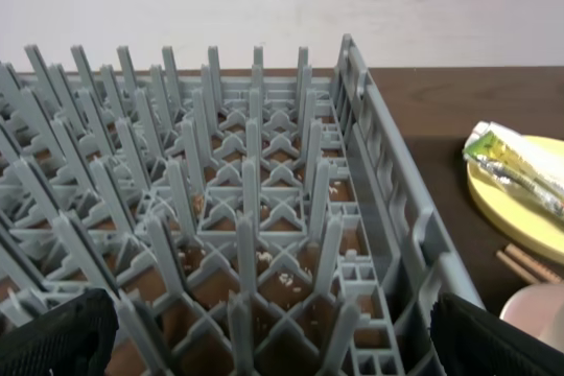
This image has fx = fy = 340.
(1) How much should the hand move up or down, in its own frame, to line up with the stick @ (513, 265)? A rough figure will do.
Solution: Shift 11 centimeters down.
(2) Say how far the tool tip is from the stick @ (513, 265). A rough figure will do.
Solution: I'd put it at 27 centimeters.
